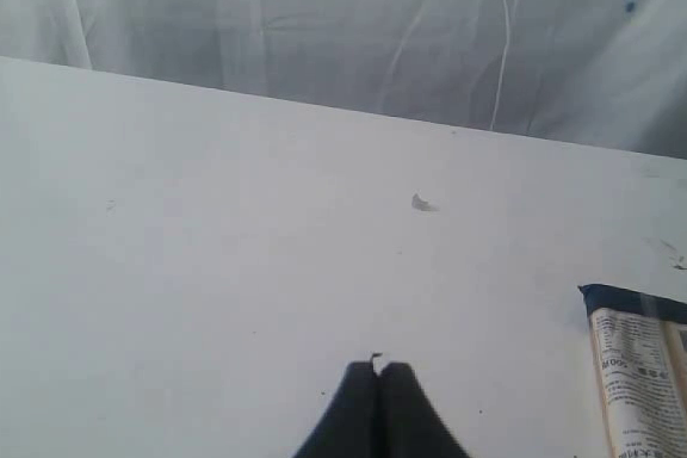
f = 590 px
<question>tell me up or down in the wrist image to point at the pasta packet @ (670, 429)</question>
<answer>down</answer>
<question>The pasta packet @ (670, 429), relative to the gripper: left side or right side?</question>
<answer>right</answer>
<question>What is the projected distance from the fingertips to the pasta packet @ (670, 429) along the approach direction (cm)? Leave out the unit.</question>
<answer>15.6</answer>
